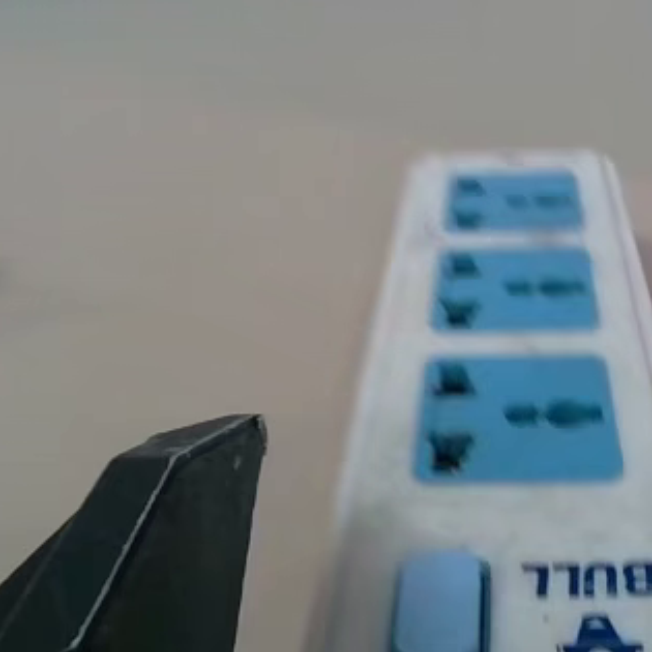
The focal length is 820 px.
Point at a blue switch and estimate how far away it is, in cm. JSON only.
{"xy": [441, 605], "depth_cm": 11.3}
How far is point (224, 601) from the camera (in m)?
0.09
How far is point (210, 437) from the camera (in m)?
0.09
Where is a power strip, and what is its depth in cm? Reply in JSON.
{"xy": [524, 630], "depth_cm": 11.1}
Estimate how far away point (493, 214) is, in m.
0.21
